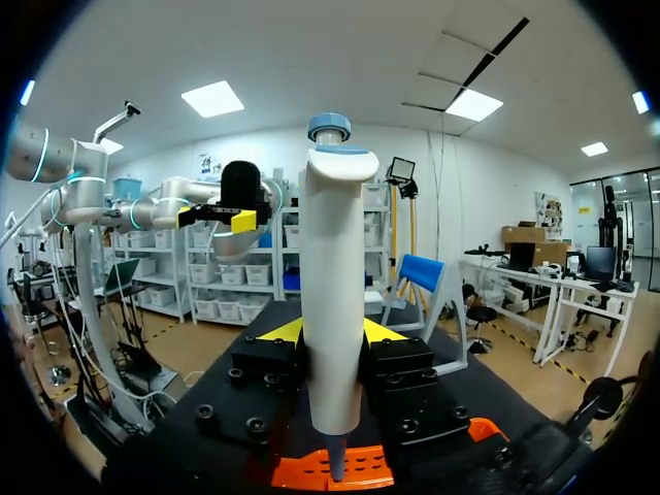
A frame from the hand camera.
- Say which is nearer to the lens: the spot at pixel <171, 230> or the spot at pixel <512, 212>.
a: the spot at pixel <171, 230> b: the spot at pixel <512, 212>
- a
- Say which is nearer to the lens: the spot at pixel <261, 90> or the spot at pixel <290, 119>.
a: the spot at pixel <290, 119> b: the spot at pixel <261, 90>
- b
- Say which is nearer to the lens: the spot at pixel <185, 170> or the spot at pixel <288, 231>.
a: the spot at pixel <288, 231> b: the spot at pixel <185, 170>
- a
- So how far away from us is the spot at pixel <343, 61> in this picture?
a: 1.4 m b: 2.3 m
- a
